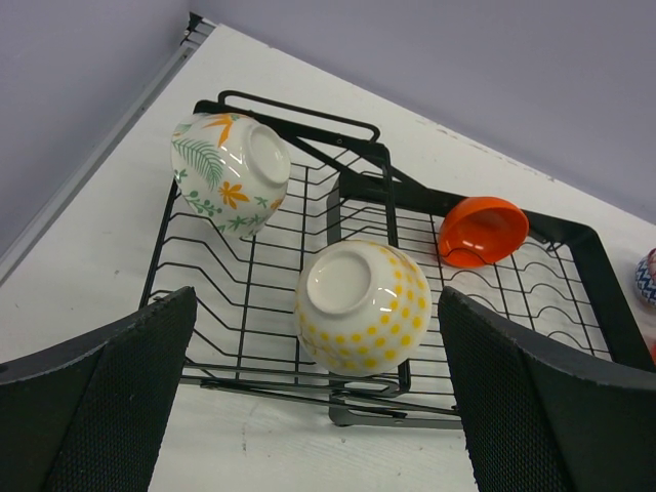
Tell me the distance between the rack at (256, 297) and point (372, 216).
=> 19.3 centimetres
Tell me the distance between point (104, 177) and point (249, 44).
=> 34.5 centimetres
Tell me the distance between point (37, 457) and point (260, 38).
=> 71.7 centimetres
